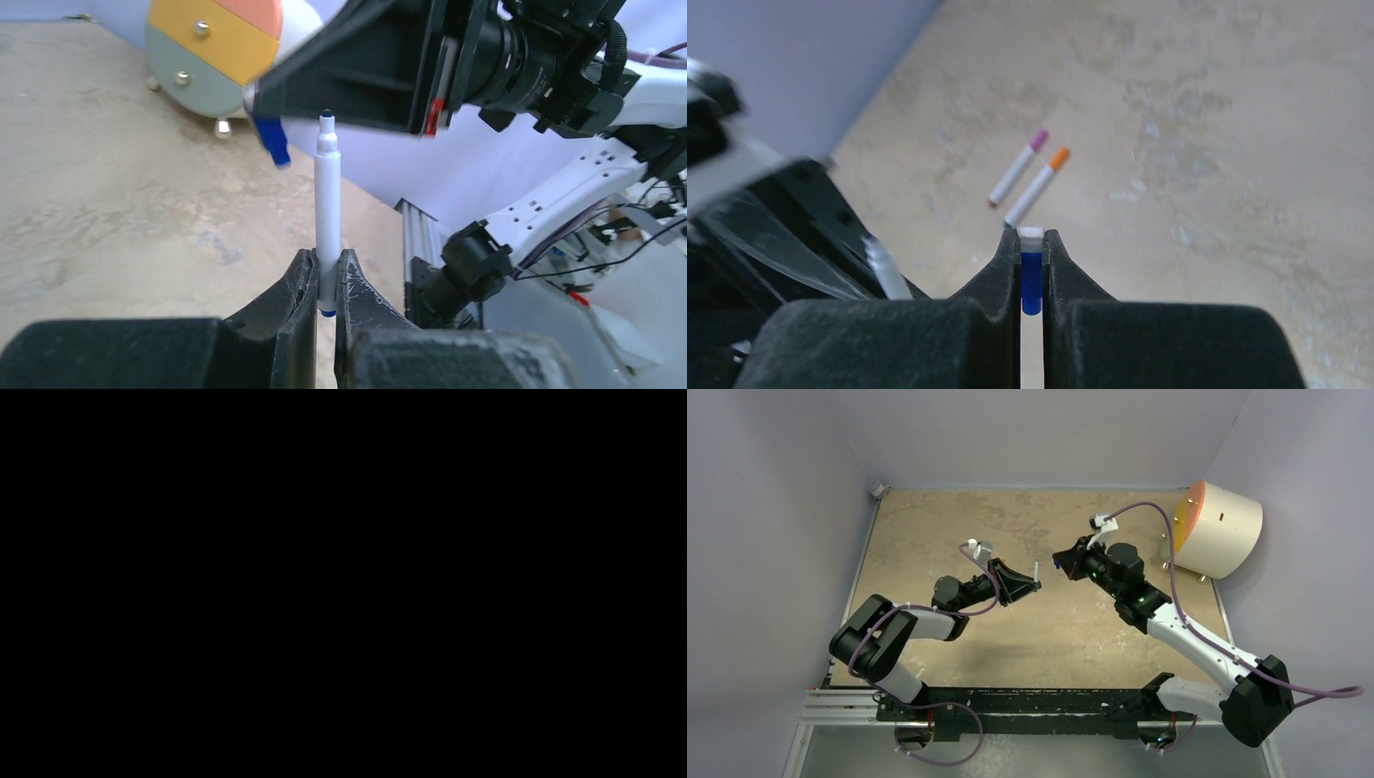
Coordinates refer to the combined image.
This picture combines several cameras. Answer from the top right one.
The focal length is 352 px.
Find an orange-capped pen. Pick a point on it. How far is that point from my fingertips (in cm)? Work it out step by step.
Where the fingertips would meet: at (1033, 236), depth ≈ 15.0 cm
Orange-capped pen: at (1037, 186), depth ≈ 43.9 cm
Ahead = object depth - fingertip depth = 43.9 - 15.0 = 28.9 cm
Right of the fingertips ≈ 0.2 cm
Down from the fingertips ≈ -3.2 cm
Total distance = sqrt(ahead^2 + right^2 + down^2) = sqrt(28.9^2 + 0.2^2 + (-3.2)^2) = 29.1 cm
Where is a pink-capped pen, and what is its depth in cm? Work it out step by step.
Pixel: (1018, 167)
Edges: (990, 206), (1045, 131)
Apparent span = sqrt((1045 - 990)^2 + (206 - 131)^2) = 93 px
Real span ≈ 12.4 cm
Distance = focal length * real span / apparent span = 352 * 12.4 / 93 = 46.9 cm
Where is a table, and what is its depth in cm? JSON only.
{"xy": [1212, 121], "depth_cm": 38.6}
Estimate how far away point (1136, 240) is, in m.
0.367
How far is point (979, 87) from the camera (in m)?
0.563
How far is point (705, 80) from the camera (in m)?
0.167
